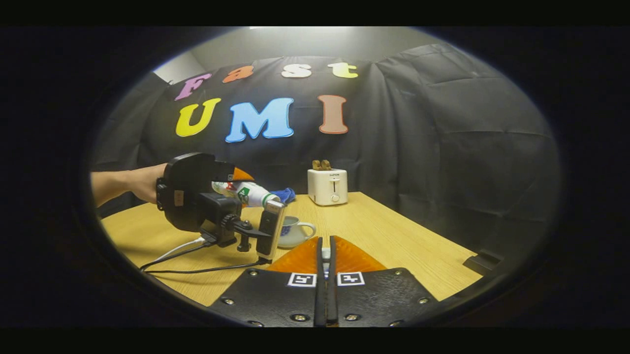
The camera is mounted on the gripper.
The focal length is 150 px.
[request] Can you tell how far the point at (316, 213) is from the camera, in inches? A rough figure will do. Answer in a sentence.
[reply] From where the picture was taken, the point at (316, 213) is about 20 inches away.
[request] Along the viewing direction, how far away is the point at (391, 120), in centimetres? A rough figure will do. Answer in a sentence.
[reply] Along the camera's viewing axis, the point at (391, 120) is 62 centimetres out.
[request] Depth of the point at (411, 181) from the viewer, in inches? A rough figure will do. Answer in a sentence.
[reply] Along the camera's viewing axis, the point at (411, 181) is 24 inches out.
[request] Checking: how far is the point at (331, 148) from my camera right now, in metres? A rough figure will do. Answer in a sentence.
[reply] The point at (331, 148) lies at roughly 0.76 metres from the camera.
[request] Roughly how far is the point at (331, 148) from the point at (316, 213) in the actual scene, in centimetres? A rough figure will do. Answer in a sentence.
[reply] The Euclidean distance from the point at (331, 148) to the point at (316, 213) measures 43 centimetres.
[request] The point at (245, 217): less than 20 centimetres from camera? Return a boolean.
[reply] false
